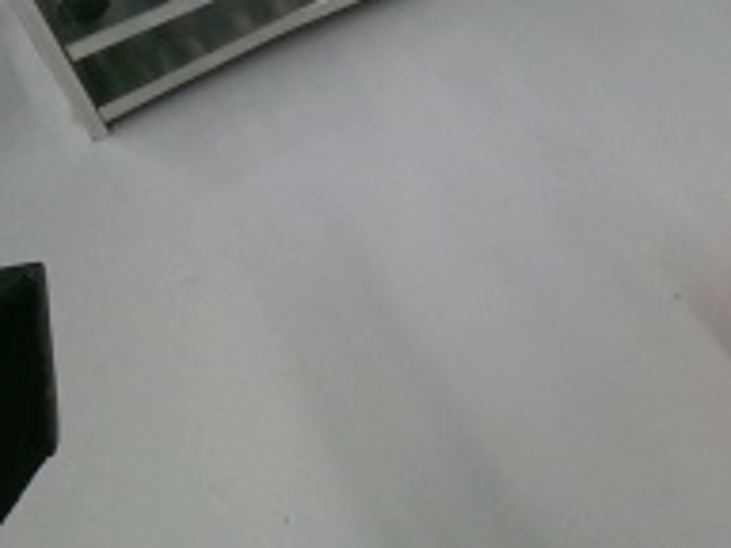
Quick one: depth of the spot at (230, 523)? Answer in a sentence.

Looking through the camera, the spot at (230, 523) is about 8.7 inches away.

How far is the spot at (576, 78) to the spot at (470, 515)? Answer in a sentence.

A straight line from the spot at (576, 78) to the spot at (470, 515) would be 6.1 inches long.

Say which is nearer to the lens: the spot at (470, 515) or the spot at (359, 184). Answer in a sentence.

The spot at (470, 515) and the spot at (359, 184) differ in depth, and the closer of them is the spot at (470, 515).

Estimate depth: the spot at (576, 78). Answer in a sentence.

In camera coordinates, the spot at (576, 78) has a depth of 11.2 inches.

